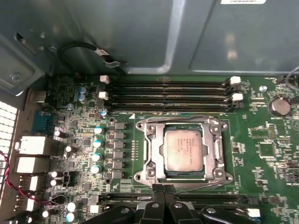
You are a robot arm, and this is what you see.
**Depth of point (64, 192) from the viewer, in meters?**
0.19 meters.

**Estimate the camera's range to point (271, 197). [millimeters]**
Roughly 186 millimeters from the viewpoint.

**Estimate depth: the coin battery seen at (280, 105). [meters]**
Roughly 0.21 meters from the viewpoint.

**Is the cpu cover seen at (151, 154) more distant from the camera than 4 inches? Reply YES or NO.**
YES

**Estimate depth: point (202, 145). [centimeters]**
20 centimeters from the camera.

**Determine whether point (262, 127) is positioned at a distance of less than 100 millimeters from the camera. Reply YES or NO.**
NO

